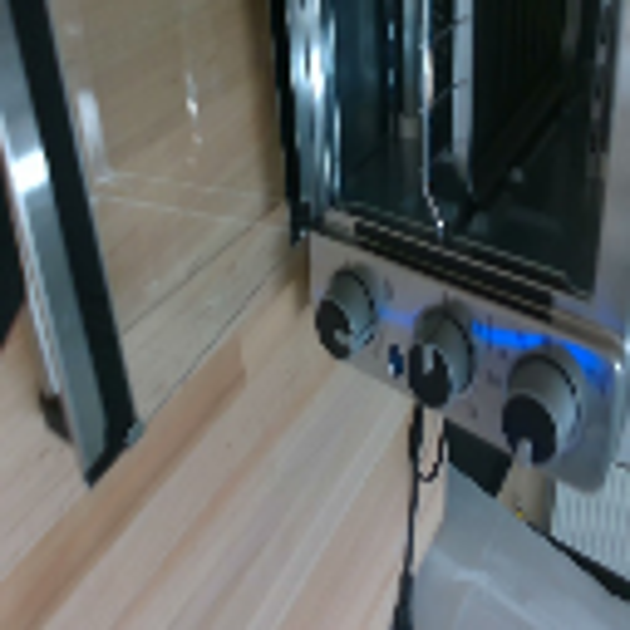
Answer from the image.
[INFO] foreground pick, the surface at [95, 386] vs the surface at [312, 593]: the surface at [95, 386]
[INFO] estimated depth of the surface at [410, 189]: 38.9 cm
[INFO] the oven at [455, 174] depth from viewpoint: 37.1 cm
